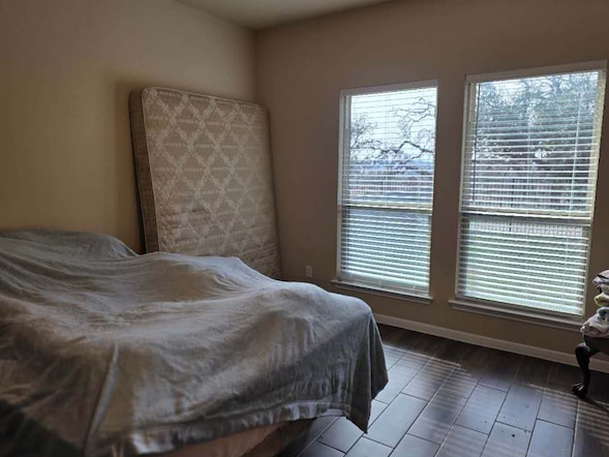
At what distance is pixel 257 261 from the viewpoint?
4118 millimetres

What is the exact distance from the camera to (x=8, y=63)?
2548 millimetres

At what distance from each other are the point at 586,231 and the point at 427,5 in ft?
6.60

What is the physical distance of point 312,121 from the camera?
13.2ft

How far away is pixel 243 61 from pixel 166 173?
59.9 inches

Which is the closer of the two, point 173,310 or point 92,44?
point 173,310

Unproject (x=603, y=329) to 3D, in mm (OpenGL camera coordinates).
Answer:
(1649, -556, -2446)

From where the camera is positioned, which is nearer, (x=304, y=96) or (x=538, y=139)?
(x=538, y=139)

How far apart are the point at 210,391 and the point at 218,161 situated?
2.55m

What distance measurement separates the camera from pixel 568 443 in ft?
7.27

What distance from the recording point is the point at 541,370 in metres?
3.00

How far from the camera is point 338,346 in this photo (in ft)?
6.63

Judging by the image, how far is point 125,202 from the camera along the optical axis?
10.7 feet

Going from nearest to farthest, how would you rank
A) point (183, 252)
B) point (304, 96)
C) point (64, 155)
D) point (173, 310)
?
point (173, 310), point (64, 155), point (183, 252), point (304, 96)

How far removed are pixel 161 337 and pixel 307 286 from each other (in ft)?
2.69

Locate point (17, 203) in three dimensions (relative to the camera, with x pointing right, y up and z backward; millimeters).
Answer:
(-1760, 155, -2647)

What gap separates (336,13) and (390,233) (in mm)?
1953

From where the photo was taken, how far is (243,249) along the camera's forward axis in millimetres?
3961

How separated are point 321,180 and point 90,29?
2.15m

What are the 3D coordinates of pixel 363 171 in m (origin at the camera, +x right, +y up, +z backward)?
(0.52, 0.51, -3.85)

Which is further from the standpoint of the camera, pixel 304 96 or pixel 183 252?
pixel 304 96

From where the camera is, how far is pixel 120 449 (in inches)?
47.9

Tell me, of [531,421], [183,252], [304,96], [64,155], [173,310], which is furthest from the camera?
[304,96]
